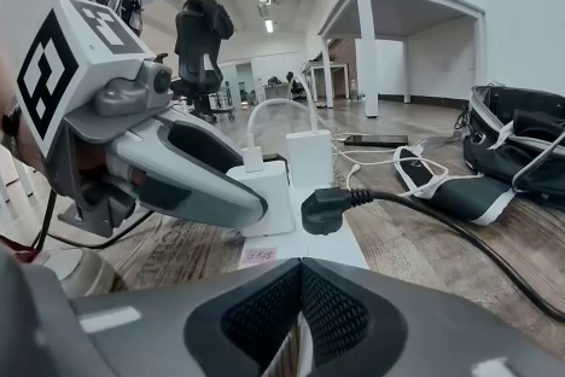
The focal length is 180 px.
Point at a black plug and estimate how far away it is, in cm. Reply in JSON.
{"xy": [322, 209], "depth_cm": 13.8}
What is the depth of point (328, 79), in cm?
173.4
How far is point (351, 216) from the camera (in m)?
0.20
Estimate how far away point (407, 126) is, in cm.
67.0
